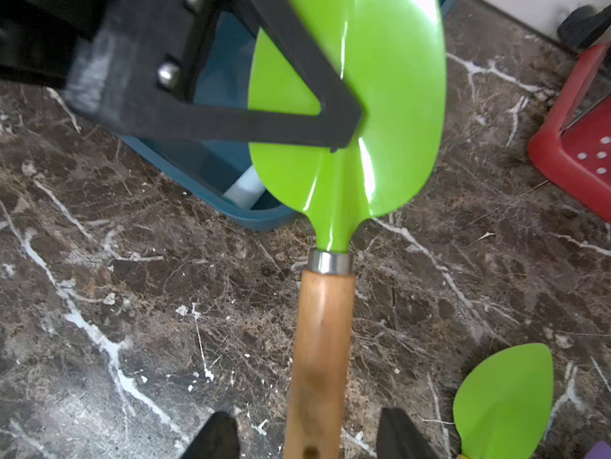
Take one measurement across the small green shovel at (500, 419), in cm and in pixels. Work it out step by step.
True size ≈ 7.7 cm
Endpoints: (454, 419), (548, 421)
Size in pixels = √((548 - 454)² + (421 - 419)²) = 94 px
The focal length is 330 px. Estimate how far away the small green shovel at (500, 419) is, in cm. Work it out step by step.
Depth = focal length × true size / size in pixels = 330 × 7.7 / 94 = 27.0 cm
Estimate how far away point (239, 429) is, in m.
0.263
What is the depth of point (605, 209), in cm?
31.4
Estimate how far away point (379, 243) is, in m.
0.315
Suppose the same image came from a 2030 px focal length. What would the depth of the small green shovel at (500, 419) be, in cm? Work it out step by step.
Depth = focal length × true size / size in pixels = 2030 × 7.7 / 94 = 166.3 cm
